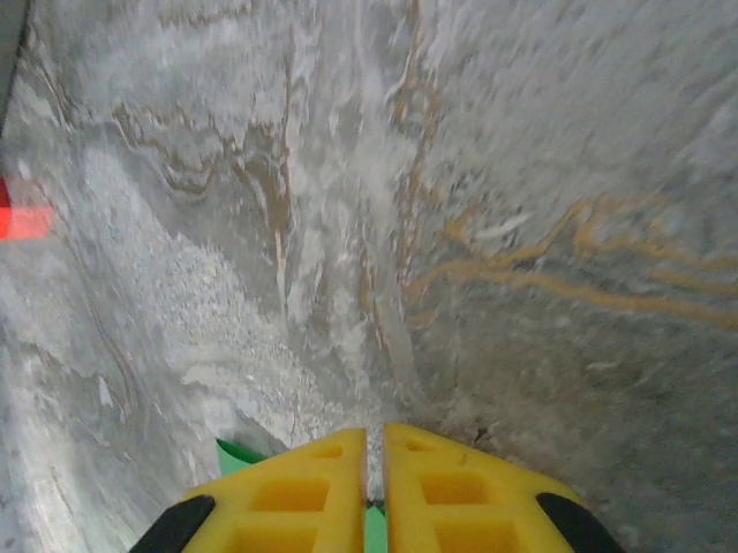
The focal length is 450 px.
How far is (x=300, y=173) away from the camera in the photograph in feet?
0.358

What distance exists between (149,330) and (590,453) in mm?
176

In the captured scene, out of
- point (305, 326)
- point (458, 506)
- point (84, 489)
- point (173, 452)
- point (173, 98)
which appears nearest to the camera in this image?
point (458, 506)

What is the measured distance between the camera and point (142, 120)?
6.58 inches

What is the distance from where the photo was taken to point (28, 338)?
1.277 ft

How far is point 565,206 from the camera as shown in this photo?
2.67 inches

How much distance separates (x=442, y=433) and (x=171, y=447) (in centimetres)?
14.9

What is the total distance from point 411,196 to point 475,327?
0.091ft

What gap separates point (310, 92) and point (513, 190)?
5.5cm

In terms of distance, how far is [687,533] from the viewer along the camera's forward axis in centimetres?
6.3

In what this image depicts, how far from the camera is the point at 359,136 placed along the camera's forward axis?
9.4 centimetres

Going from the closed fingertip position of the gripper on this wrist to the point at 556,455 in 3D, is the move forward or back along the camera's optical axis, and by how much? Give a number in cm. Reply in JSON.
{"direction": "back", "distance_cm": 1.9}

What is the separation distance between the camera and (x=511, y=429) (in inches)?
3.12

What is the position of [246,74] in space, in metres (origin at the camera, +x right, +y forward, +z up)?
(-0.033, 0.119, 0.054)

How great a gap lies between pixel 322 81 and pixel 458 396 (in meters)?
0.073

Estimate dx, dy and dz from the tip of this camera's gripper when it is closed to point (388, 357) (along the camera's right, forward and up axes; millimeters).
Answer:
(3, 4, 18)

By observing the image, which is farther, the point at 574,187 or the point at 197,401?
the point at 197,401

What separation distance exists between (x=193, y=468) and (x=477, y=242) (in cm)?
15.7

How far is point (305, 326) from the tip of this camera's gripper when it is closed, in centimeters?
3.7

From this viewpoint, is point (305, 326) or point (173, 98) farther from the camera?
point (173, 98)

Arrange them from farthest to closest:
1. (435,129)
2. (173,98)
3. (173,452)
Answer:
(173,452) → (173,98) → (435,129)

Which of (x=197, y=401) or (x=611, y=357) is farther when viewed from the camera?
(x=197, y=401)

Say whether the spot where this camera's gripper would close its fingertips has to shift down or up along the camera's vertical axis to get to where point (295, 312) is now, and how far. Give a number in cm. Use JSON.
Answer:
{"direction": "up", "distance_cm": 2.6}

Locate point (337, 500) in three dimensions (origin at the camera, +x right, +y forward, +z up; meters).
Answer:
(-0.005, 0.063, -0.032)

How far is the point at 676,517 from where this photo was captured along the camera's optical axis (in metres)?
0.063

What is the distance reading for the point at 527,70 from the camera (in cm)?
6.9

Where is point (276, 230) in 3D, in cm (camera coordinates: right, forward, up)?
(-2.5, 11.9, 1.2)
